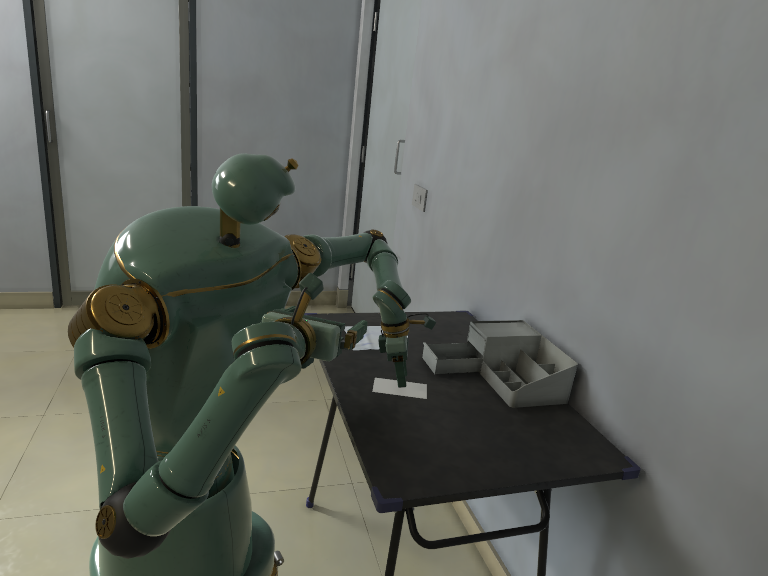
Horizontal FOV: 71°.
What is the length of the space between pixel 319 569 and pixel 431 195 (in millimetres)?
1448

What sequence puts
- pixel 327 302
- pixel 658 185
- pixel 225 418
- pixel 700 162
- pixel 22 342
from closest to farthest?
pixel 225 418, pixel 700 162, pixel 658 185, pixel 22 342, pixel 327 302

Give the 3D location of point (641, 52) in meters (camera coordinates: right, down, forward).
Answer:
(0.556, -0.509, 1.169)

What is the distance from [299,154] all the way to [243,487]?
2.44 m

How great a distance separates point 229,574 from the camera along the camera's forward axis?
50.72 inches

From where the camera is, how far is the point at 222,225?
3.305ft

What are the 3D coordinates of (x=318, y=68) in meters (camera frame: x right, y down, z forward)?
(-0.389, -1.304, 3.214)

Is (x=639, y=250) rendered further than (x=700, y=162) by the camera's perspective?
Yes

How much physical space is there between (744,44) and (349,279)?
2911 millimetres

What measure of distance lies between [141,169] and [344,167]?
1205 mm

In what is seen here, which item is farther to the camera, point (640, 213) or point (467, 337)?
point (467, 337)

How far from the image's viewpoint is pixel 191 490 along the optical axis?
2.165 ft

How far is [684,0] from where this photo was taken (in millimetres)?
1064

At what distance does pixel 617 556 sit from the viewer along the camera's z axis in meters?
1.24

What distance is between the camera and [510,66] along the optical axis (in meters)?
1.67

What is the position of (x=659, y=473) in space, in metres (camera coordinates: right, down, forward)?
(0.572, 0.385, 1.125)

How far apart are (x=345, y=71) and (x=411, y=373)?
2400 mm

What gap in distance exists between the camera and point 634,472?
1.15 m

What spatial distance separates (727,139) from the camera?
976 mm

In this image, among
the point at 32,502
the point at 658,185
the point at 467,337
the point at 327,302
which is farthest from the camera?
the point at 327,302

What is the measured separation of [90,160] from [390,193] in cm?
171.2

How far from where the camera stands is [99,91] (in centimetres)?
295.8

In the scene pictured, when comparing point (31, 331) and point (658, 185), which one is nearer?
point (658, 185)
